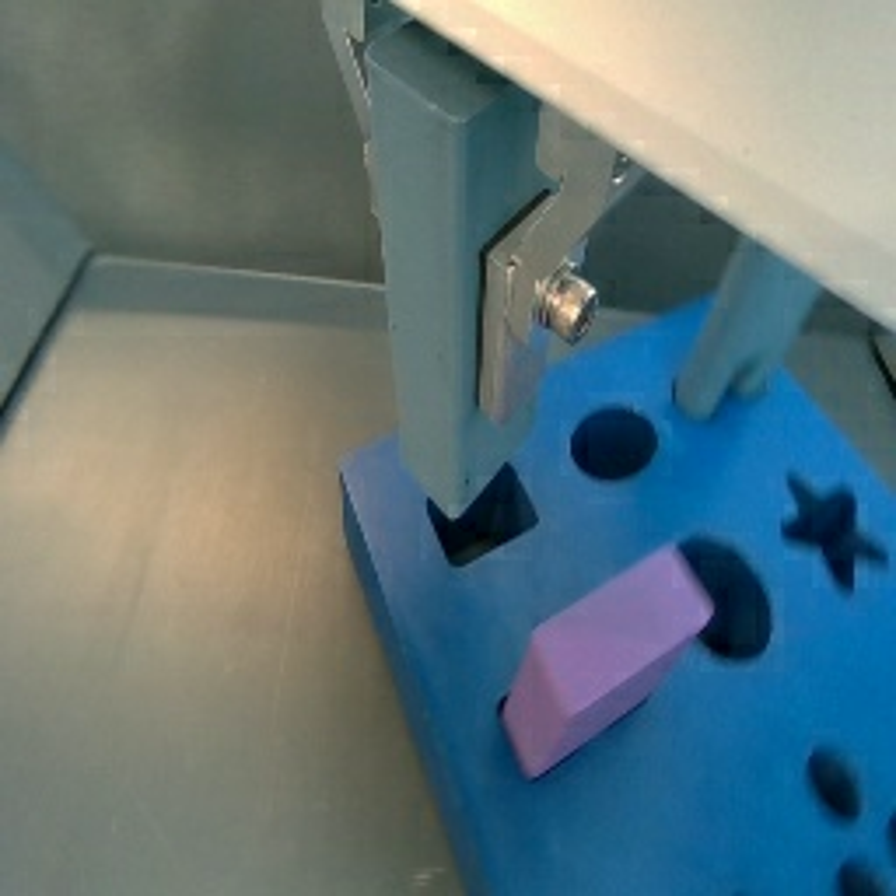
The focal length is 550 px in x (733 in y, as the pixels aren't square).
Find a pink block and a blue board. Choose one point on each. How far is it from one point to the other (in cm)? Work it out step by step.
Pink block: pixel (603, 656), depth: about 15.0 cm
Blue board: pixel (708, 789), depth: about 18.3 cm
Difference across the image: about 6.3 cm
Depth difference = 18.3 - 15.0 = 3.3 cm
Distance = sqrt(difference across the image^2 + depth difference^2) = sqrt(6.3^2 + 3.3^2) = 7.1 cm
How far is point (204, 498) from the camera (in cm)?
28.1
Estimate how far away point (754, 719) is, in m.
0.195
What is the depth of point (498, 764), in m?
0.182
